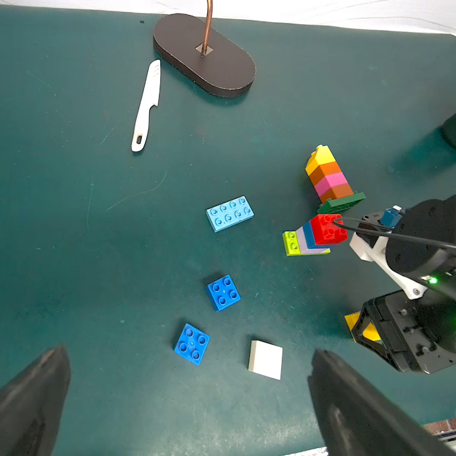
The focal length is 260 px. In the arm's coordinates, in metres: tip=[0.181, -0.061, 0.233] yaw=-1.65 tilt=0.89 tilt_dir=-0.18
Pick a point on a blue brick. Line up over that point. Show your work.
Blue brick: at (192, 342)
Where the gripper would land: (166, 349)
Offset right in the image: about 0.030 m
Offset up in the image: about 0.007 m
Image right, in the arm's axes = (cos(yaw), sin(yaw)) = (cos(-1.65), sin(-1.65)) = (-0.079, -0.997)
Image up, in the arm's axes = (-sin(yaw), cos(yaw)) = (0.997, -0.079)
Move = offset right * image right + offset up * image up = 0.030 * (-0.079, -0.997) + 0.007 * (0.997, -0.079) = (0.005, -0.030) m
Goal = tip + move = (0.181, -0.061) + (0.005, -0.030) = (0.186, -0.091) m
Length of the move = sqrt(0.005^2 + (-0.030)^2) = 0.030 m
Lined up before moving (within 0.02 m)? 0.030 >= 0.02, so no
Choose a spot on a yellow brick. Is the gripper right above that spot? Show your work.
Yellow brick: at (322, 157)
Where the gripper would land: (166, 349)
Offset right in the image: about 0.229 m
Offset up in the image: about 0.252 m
Image right, in the arm's axes = (cos(yaw), sin(yaw)) = (cos(-1.65), sin(-1.65)) = (-0.079, -0.997)
Image up, in the arm's axes = (-sin(yaw), cos(yaw)) = (0.997, -0.079)
Move = offset right * image right + offset up * image up = 0.229 * (-0.079, -0.997) + 0.252 * (0.997, -0.079) = (0.233, -0.248) m
Goal = tip + move = (0.181, -0.061) + (0.233, -0.248) = (0.414, -0.309) m
Length of the move = sqrt(0.233^2 + (-0.248)^2) = 0.340 m
Lined up (within 0.02 m)? 0.340 >= 0.02, so no
